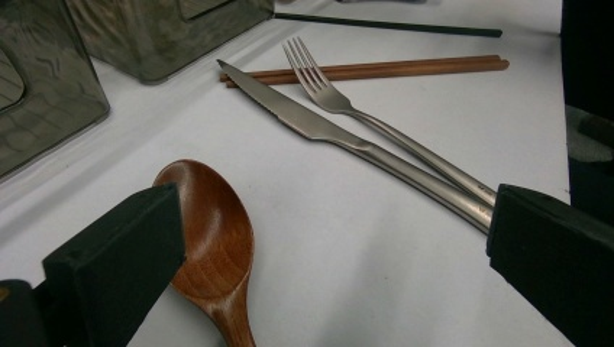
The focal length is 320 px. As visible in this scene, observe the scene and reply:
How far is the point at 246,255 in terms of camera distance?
13.2 centimetres

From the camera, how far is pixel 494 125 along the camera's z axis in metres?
0.229

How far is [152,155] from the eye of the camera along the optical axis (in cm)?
17.2

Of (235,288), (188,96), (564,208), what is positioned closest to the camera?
(564,208)

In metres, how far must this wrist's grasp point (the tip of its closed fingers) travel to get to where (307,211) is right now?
0.050

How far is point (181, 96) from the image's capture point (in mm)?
207

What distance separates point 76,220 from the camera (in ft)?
0.468

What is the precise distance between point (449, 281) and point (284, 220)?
8.3 centimetres

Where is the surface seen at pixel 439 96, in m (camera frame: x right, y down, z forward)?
(0.103, -0.061, 0.244)

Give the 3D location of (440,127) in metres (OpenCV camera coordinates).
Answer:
(0.093, -0.032, 0.219)

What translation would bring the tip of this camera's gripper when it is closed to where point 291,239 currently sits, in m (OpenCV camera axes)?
(-0.017, 0.024, 0.036)

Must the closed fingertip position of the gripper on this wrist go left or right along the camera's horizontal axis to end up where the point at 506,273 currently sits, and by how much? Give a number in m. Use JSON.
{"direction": "right", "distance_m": 0.040}

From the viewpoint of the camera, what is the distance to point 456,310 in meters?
0.137

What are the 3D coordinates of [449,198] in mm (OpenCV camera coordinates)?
(78, 14, 172)

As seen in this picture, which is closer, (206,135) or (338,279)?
(338,279)

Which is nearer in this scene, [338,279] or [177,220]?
[177,220]

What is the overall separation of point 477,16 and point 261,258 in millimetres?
380

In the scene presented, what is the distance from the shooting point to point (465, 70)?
272 millimetres

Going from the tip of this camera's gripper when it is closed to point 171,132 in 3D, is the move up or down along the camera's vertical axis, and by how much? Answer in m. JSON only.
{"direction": "up", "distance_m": 0.032}

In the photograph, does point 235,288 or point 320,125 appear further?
point 320,125

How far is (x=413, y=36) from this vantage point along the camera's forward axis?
0.307 meters

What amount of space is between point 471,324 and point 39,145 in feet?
0.728

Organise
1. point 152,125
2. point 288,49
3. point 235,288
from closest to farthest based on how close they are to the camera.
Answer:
point 235,288
point 152,125
point 288,49

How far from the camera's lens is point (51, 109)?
0.155 meters

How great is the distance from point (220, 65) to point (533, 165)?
0.223m

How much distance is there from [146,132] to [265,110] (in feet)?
0.239

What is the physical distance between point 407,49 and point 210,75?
0.179 metres
